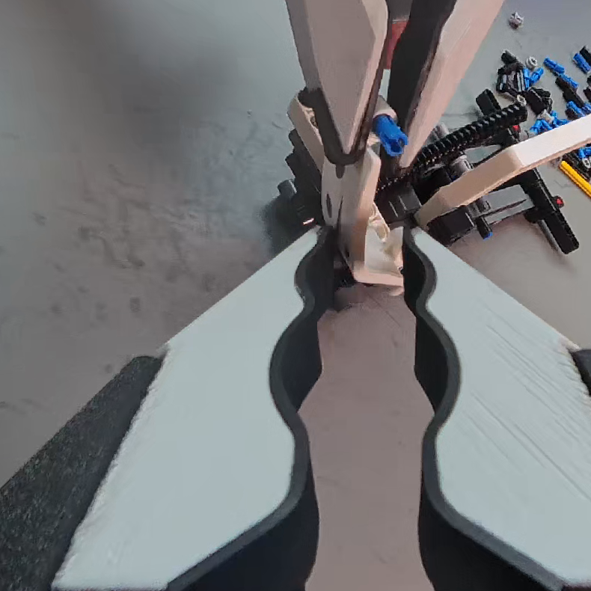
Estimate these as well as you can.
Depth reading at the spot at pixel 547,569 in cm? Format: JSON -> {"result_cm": 6.1}
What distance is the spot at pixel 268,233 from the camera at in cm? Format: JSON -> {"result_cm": 24.3}
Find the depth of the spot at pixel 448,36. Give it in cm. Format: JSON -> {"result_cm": 12.2}
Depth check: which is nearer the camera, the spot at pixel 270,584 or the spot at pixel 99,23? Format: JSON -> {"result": "spot at pixel 270,584"}
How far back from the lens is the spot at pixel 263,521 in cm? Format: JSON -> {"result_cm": 7.0}
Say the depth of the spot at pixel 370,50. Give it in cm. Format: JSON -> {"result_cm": 11.6}
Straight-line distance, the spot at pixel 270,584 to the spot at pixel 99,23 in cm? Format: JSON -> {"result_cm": 23.3}
